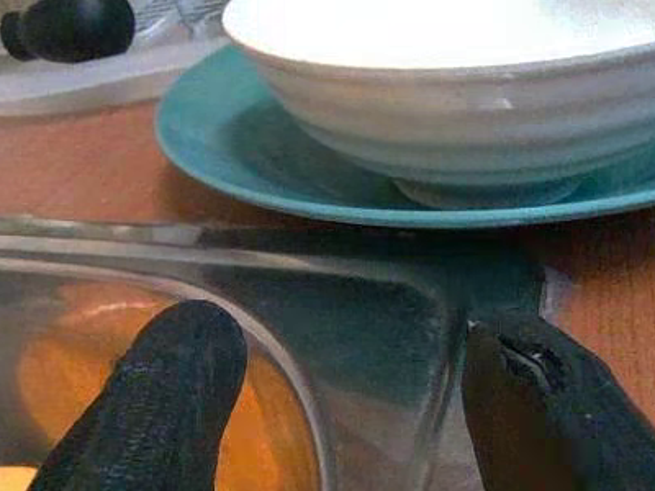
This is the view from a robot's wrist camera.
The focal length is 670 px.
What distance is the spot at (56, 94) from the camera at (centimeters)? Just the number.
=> 37.7
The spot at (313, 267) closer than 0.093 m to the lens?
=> No
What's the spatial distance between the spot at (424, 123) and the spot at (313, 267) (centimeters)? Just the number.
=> 6.9
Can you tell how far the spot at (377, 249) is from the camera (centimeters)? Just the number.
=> 20.6
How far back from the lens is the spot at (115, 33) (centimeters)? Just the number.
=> 37.6
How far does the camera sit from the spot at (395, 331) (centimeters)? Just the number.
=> 17.7
